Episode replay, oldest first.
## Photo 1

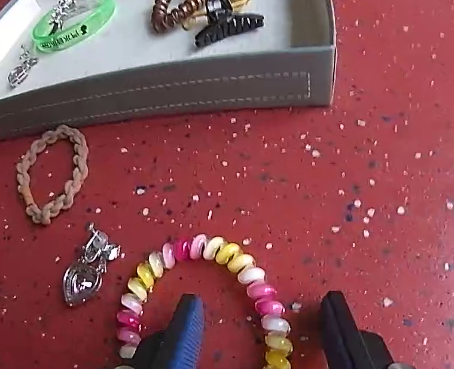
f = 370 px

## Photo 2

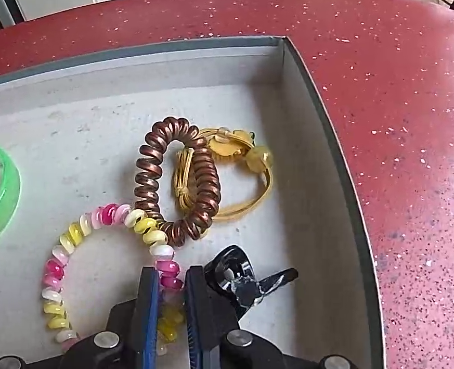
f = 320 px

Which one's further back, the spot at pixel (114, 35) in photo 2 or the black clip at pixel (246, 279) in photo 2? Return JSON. {"value": "spot at pixel (114, 35) in photo 2"}
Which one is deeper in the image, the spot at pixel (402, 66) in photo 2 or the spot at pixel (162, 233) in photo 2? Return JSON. {"value": "spot at pixel (402, 66) in photo 2"}
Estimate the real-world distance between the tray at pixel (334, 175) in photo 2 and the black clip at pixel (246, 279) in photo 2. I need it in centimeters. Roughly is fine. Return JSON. {"value_cm": 6}
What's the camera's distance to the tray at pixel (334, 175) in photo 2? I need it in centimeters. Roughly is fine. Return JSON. {"value_cm": 13}
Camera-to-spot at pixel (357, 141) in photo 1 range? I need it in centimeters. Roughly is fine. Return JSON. {"value_cm": 16}
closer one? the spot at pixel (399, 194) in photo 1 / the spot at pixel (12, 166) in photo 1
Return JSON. {"value": "spot at pixel (399, 194) in photo 1"}
